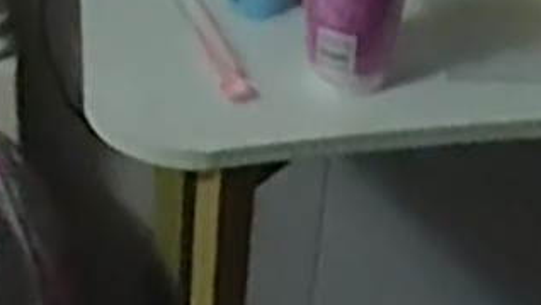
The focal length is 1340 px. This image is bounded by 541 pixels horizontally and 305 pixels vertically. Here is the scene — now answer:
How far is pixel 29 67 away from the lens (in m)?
1.201

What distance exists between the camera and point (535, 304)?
4.952 feet

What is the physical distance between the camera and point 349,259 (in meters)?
1.462

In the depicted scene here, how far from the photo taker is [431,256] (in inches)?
56.88

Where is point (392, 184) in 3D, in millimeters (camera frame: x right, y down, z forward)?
(120, 32, 1324)

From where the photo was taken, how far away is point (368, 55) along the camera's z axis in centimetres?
87.5

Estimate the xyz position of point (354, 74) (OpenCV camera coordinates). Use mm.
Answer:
(56, -52, 886)

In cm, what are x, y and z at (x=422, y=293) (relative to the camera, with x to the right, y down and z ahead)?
(17.0, 15.7, 150.5)

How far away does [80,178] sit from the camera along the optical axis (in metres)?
1.265

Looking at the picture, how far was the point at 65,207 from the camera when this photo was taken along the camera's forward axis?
4.138ft

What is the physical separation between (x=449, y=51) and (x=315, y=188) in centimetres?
41.1

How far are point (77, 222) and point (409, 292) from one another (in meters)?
0.417

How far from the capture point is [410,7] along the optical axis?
0.969 metres

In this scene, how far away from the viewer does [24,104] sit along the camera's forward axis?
121.4 cm
